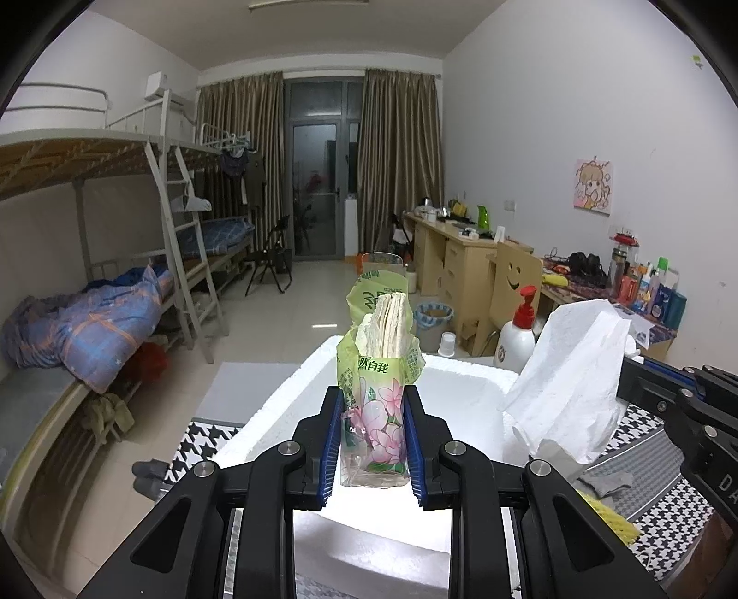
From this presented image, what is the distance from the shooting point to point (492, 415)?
204 millimetres

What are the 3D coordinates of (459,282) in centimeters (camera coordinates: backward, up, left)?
(-187.5, 26.7, -59.9)

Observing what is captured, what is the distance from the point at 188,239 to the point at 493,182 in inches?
124.10

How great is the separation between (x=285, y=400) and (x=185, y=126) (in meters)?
4.214

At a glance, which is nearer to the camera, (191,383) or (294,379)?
(294,379)

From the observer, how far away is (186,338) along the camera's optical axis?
1.765m

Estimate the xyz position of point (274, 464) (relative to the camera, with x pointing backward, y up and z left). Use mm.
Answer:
(-70, -41, 28)

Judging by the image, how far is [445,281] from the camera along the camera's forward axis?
2145mm

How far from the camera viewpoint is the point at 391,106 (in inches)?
113.99

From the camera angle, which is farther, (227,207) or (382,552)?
(227,207)

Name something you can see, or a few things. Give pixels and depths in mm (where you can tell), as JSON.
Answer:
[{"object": "white foam box", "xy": [461, 392], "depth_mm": 224}, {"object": "open green flowered tissue pack", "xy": [378, 369], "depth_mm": 100}, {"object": "grey cloth", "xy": [604, 482]}]

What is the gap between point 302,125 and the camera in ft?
10.057

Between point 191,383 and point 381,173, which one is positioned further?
point 381,173

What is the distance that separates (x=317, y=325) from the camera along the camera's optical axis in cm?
221.1

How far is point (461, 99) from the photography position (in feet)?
8.039

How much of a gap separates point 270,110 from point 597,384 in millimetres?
4049

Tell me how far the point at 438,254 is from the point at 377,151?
1769 millimetres

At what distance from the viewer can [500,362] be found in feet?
1.154
